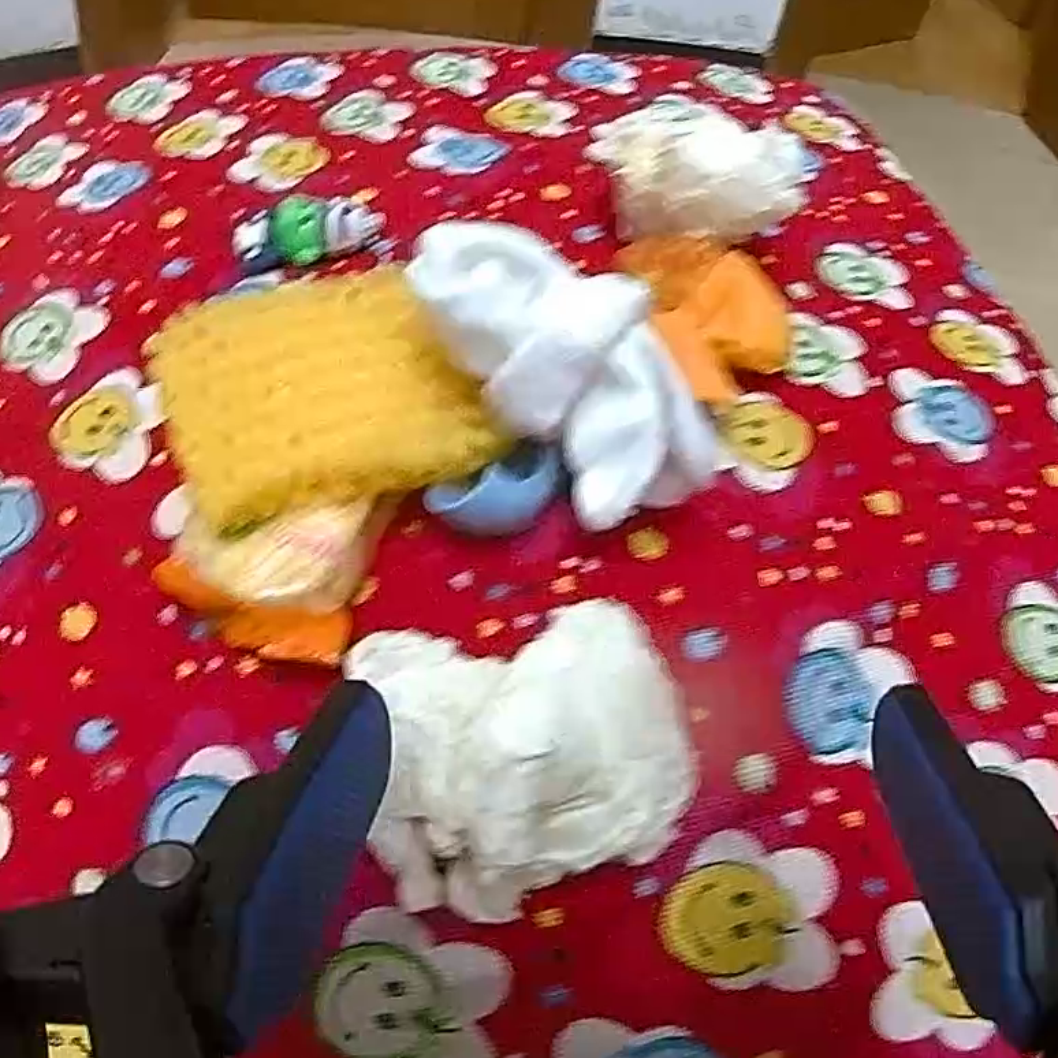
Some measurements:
Question: Depth-wise, the white tissue @ (692, 172) or the white rag @ (563, 351): which comes first?
Answer: the white rag

Question: The white rag @ (563, 351) — how long is it, in mm?
Answer: 80 mm

Question: How wide is the white rag @ (563, 351), so I know how far to open the claw, in mm?
Answer: 45 mm

Question: i need the depth for the yellow knitted cloth
I need it in mm.
Answer: 177 mm

